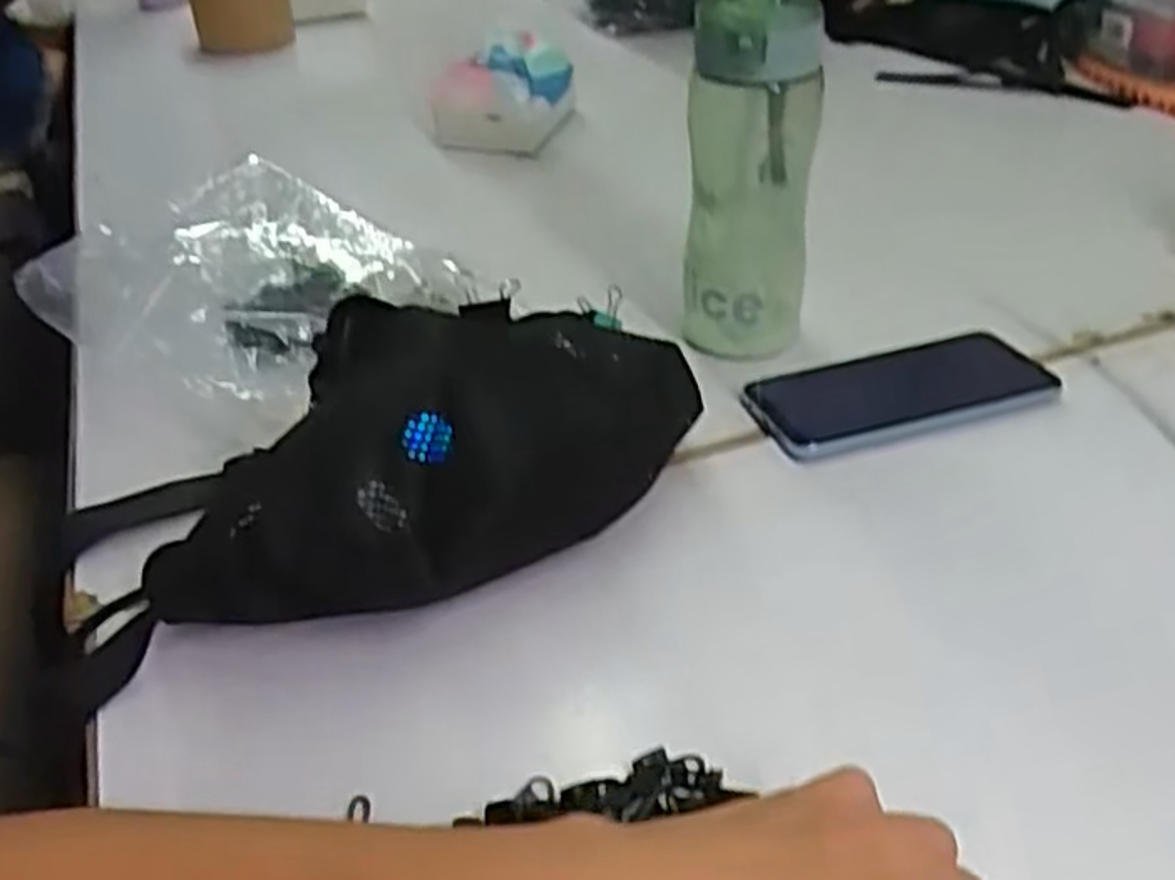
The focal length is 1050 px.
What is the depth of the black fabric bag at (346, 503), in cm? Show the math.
Edges: (65, 553), (684, 355)
Real size across the line of sight ≈ 29.4 cm
Size in the image = √((684 − 65)² + (553 − 355)²) = 650 px
Distance = focal length × real size ÷ size in the image = 1050 × 29.4 ÷ 650 = 47.5 cm
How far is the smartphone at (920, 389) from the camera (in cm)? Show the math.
Edges: (760, 428), (1043, 365)
Real size across the line of sight ≈ 16.1 cm
Size in the image = √((1043 − 760)² + (428 − 365)²) = 290 px
Distance = focal length × real size ÷ size in the image = 1050 × 16.1 ÷ 290 = 58.3 cm
